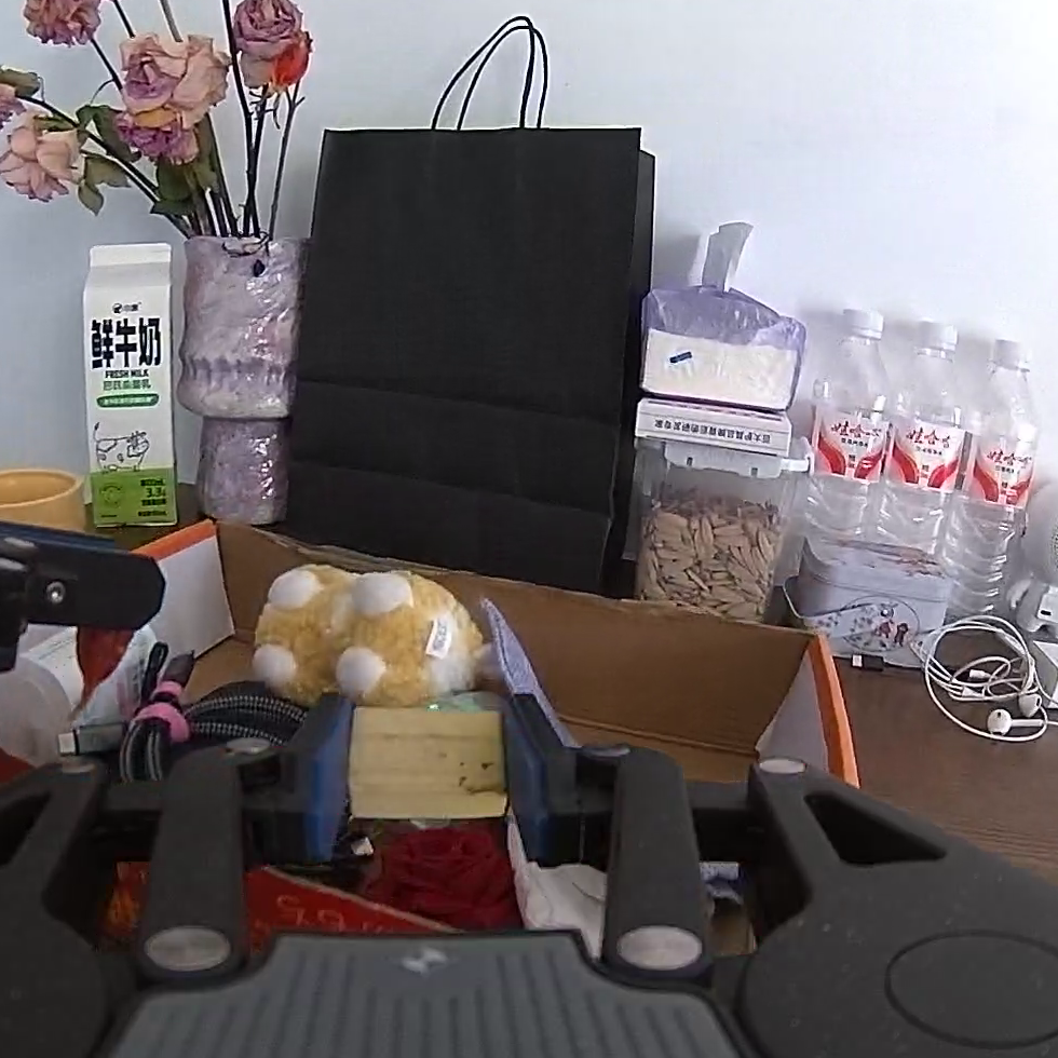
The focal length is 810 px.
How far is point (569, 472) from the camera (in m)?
0.543
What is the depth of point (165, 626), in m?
0.401
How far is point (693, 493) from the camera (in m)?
0.516
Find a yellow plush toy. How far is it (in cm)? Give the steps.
Pixel: (302, 623)
Edge pixels: (288, 698), (312, 564)
Size in the image = √((312 − 288)² + (698 − 564)²) = 136 px
Actual size ≈ 5.6 cm
Depth = focal length × actual size ÷ size in the image = 810 × 5.6 ÷ 136 = 33.4 cm
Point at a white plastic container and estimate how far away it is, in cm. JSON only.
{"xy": [871, 599], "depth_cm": 46.4}
